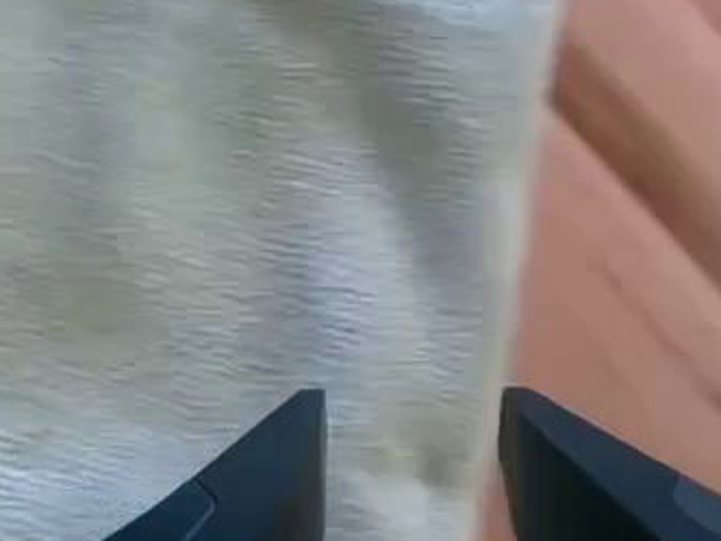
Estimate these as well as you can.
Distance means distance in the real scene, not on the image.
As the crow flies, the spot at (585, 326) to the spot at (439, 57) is 3 inches.
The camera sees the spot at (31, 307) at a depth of 6 inches.
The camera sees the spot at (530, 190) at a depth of 6 inches.
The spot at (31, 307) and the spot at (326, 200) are 3 inches apart.
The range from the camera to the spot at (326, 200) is 6 inches.
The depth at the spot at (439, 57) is 6 inches.
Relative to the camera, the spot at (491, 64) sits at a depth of 6 inches.
